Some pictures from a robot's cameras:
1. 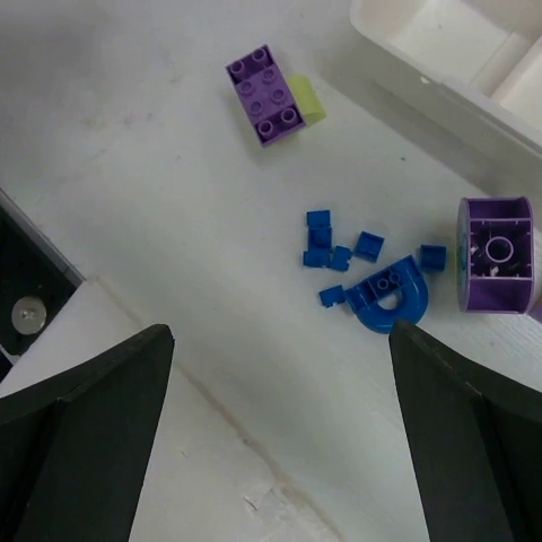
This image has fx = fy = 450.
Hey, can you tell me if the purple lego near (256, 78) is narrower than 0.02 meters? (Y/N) N
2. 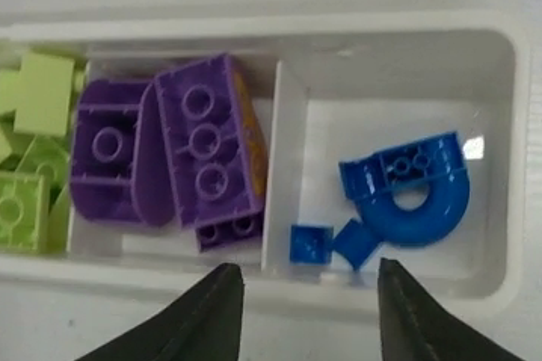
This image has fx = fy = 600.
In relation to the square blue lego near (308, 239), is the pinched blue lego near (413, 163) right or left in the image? right
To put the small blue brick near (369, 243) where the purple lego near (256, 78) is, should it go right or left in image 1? left
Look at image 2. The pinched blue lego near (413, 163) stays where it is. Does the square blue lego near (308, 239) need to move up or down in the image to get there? up
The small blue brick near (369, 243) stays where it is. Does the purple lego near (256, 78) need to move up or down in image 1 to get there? down
